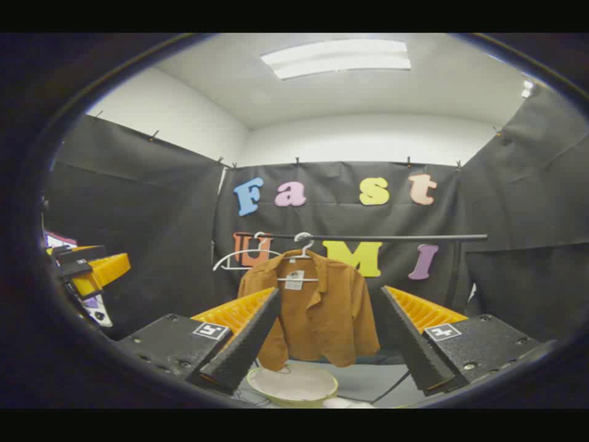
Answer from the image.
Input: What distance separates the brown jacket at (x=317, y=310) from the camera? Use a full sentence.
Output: The brown jacket at (x=317, y=310) lies at roughly 56.3 cm from the camera.
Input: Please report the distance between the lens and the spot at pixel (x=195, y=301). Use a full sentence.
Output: The spot at pixel (x=195, y=301) sits 103.8 cm from the camera.
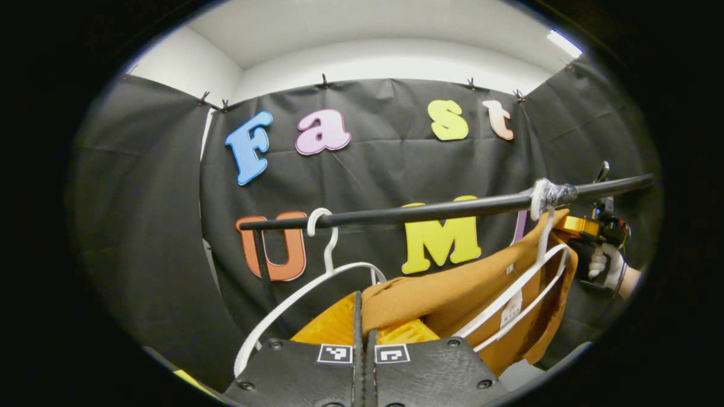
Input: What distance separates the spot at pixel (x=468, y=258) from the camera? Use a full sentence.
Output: The spot at pixel (x=468, y=258) lies at roughly 63.6 cm from the camera.
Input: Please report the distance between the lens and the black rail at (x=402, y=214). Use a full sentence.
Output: The black rail at (x=402, y=214) sits 17.1 cm from the camera.
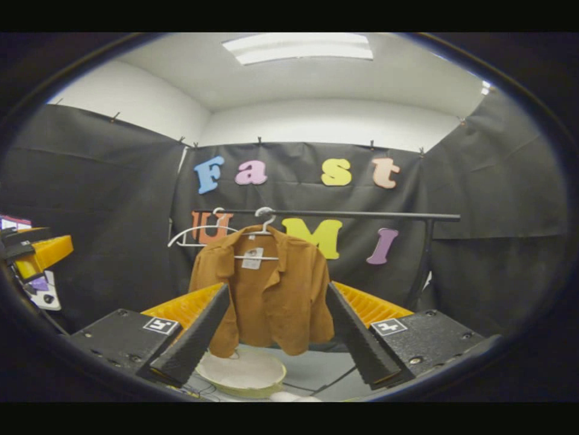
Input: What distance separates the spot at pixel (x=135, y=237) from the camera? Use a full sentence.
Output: The spot at pixel (x=135, y=237) lies at roughly 85.7 cm from the camera.
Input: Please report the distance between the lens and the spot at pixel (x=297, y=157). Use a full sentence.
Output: The spot at pixel (x=297, y=157) sits 121.1 cm from the camera.
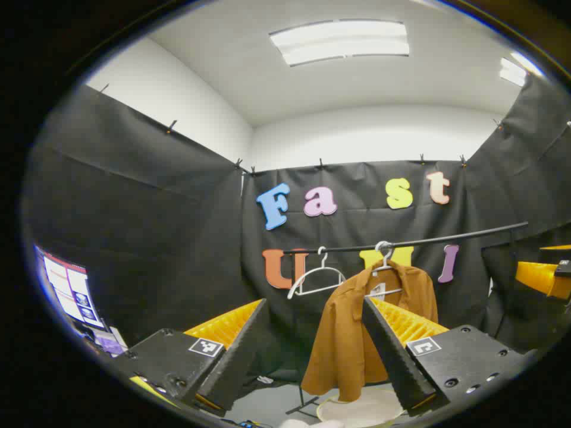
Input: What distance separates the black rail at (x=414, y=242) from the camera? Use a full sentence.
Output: The black rail at (x=414, y=242) lies at roughly 43.2 cm from the camera.
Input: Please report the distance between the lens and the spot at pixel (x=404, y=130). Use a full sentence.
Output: The spot at pixel (x=404, y=130) sits 150.5 cm from the camera.
